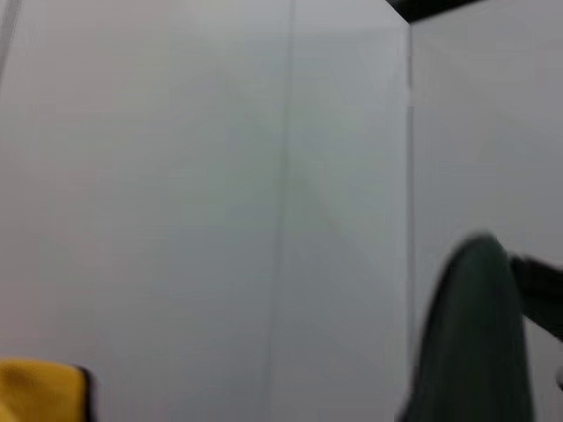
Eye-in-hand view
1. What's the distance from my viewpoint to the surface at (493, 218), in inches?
36.2 inches
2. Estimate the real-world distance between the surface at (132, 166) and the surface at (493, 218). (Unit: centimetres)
64.4 centimetres
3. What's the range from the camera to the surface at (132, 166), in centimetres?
53.4 centimetres
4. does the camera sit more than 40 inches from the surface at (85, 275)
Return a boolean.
false
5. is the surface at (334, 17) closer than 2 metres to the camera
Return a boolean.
true
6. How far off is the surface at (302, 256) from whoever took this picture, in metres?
0.737 metres
